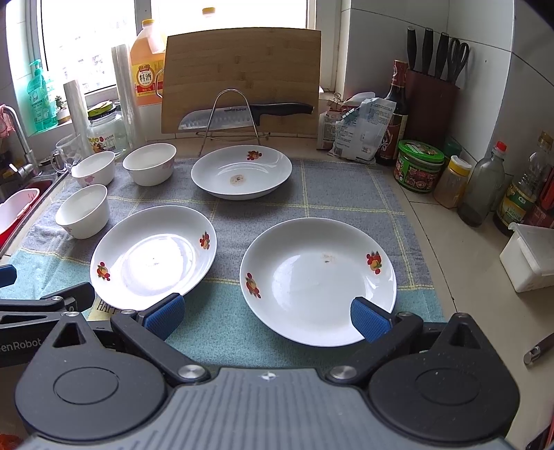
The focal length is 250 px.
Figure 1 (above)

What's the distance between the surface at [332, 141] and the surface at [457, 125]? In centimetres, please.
30.7

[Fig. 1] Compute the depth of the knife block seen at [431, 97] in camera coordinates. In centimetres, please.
40.6

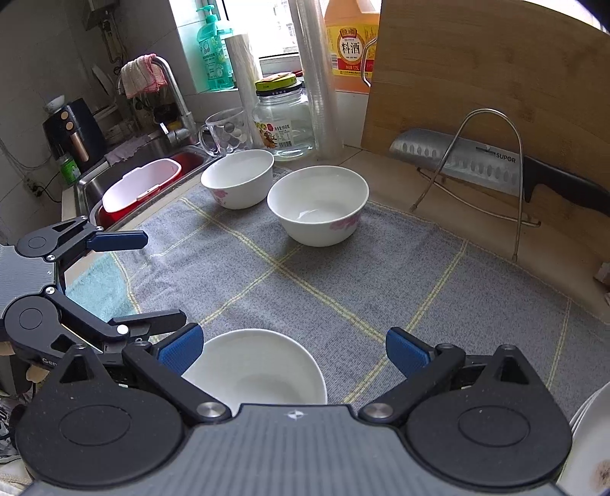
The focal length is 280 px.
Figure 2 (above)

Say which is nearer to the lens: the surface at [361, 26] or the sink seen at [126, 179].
surface at [361, 26]

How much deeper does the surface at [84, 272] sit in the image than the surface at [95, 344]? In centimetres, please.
25.0

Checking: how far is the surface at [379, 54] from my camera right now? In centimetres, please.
28.4

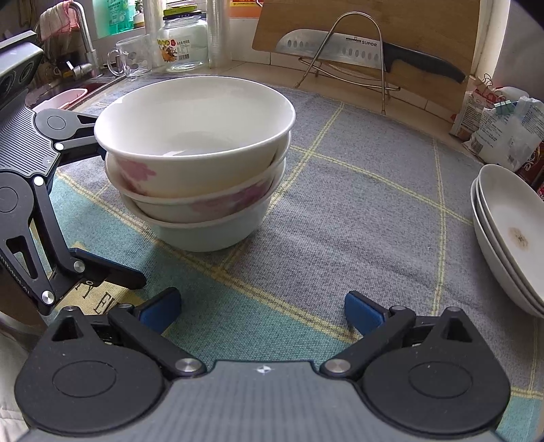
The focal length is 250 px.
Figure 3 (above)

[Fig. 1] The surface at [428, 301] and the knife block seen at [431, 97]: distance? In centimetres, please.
42.4

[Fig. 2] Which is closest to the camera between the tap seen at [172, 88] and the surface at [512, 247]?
surface at [512, 247]

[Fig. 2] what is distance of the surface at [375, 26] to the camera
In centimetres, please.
29.7

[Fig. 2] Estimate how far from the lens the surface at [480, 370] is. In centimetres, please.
7.2

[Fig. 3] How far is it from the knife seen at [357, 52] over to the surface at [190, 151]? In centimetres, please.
29.9

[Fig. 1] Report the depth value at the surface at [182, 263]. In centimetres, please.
32.7

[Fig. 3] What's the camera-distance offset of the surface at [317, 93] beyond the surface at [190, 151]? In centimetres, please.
16.7

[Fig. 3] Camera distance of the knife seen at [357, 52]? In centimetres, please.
28.2

